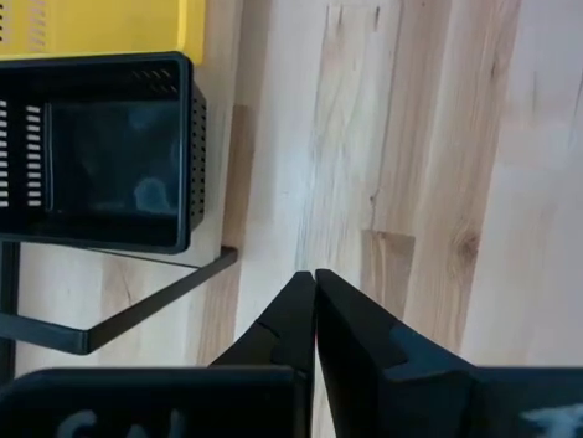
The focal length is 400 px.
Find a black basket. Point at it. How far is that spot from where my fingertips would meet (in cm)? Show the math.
Where the fingertips would meet: at (311, 289), depth ≈ 11.0 cm
Black basket: at (87, 128), depth ≈ 30.8 cm
Forward = object depth - fingertip depth = 30.8 - 11.0 = 19.8 cm
Right of the fingertips ≈ -15.4 cm
Down from the fingertips ≈ -8.9 cm
Distance = √(forward² + right² + down²) = √(19.8² + (-15.4)² + (-8.9)²) = 26.6 cm
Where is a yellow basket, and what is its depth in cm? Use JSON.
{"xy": [26, 24], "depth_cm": 27.9}
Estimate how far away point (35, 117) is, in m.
0.30
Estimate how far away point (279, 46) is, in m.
0.31
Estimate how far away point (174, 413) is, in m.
0.04
